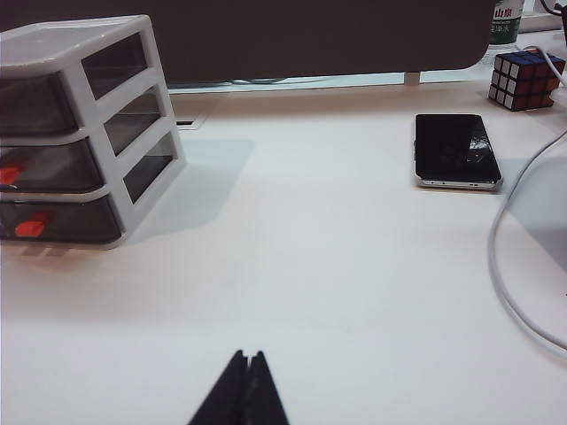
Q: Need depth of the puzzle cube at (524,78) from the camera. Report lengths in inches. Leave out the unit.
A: 19.9
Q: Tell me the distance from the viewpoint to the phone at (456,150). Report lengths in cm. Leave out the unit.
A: 43.3
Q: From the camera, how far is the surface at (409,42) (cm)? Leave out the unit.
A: 59.5
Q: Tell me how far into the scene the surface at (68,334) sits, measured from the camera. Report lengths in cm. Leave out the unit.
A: 27.9
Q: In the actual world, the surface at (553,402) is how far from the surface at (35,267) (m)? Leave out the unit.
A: 0.381
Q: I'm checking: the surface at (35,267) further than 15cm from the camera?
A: Yes.
